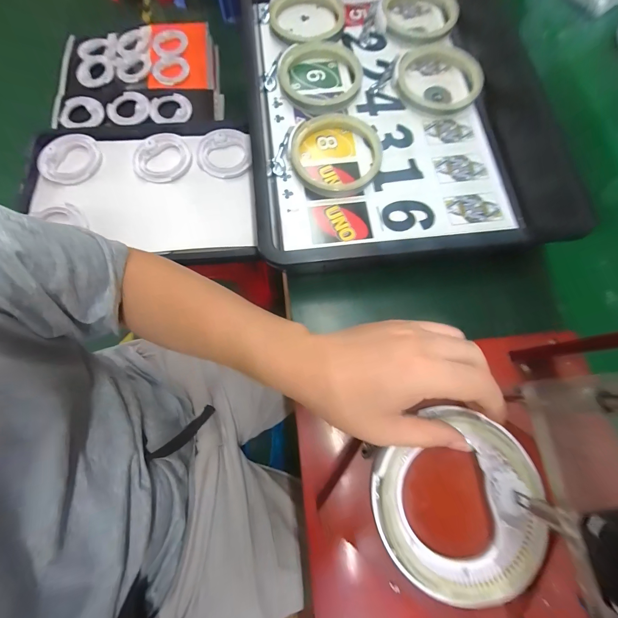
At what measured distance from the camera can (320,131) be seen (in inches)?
16.25

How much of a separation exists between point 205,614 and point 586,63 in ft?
3.875

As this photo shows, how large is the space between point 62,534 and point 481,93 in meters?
0.739

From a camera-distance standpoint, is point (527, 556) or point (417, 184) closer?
point (527, 556)

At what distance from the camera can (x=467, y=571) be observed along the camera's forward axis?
0.698ft

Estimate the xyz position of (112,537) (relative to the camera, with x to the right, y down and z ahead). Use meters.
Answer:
(-0.189, 0.219, 0.272)

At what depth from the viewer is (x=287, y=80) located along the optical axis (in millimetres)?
437

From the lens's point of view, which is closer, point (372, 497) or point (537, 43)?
point (372, 497)

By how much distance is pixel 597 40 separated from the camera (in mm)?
546

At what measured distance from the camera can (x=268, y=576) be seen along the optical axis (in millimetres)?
428

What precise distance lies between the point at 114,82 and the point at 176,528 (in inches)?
56.85

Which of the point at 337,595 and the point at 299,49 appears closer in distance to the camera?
the point at 337,595

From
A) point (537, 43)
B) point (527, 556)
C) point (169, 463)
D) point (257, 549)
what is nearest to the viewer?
point (527, 556)

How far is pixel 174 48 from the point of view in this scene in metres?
1.148

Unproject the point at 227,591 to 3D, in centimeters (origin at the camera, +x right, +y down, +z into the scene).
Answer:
(-12.0, 41.4, 41.5)

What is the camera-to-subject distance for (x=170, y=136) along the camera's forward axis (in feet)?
2.219

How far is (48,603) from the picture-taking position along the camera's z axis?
0.231 meters

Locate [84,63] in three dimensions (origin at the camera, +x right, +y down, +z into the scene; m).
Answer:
(-0.820, -0.898, 1.038)

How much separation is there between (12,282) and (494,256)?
42.3 centimetres

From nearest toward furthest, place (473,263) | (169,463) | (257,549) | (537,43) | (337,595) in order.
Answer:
1. (337,595)
2. (473,263)
3. (169,463)
4. (257,549)
5. (537,43)

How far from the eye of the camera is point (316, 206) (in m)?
0.388

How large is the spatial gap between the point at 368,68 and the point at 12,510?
661mm

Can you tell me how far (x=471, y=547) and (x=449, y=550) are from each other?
0.66 inches
